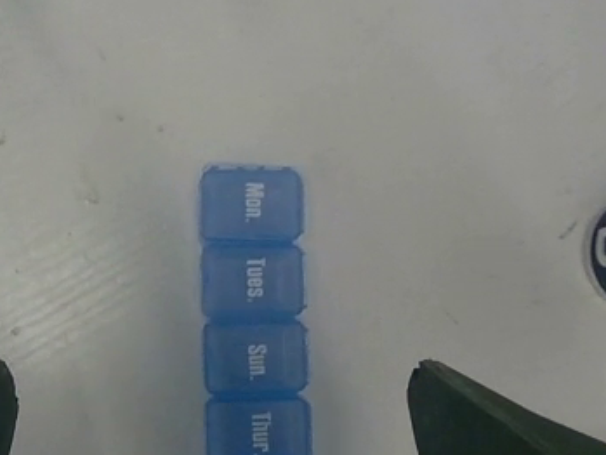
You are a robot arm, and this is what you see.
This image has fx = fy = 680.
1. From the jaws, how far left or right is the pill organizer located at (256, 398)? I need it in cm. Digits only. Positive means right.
1.5
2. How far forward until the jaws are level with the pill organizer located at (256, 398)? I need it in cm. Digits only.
4.9
